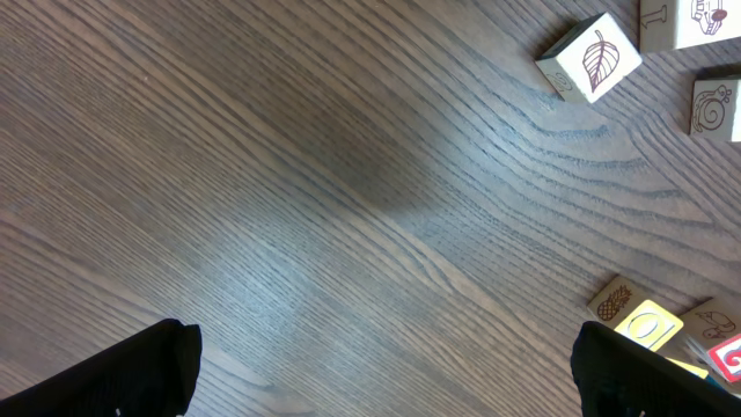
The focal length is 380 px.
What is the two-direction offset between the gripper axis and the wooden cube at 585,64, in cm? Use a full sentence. To line the gripper up with the wooden cube at 585,64 in its own frame, it should move 10.2 cm right and 5.6 cm up.
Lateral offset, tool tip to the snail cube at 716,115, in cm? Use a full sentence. Centering the tool tip on the snail cube at 716,115 calls for a sideways translation of 17.8 cm right.
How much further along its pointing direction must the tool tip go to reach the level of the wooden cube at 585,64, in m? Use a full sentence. Projected onto the approach axis, the distance from the fingertips to the wooden cube at 585,64 comes to 0.120 m.
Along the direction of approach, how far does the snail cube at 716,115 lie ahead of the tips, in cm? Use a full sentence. Ignoring sideways offset, the snail cube at 716,115 is ahead of the fingertips along the gripper's axis by 12.3 cm.
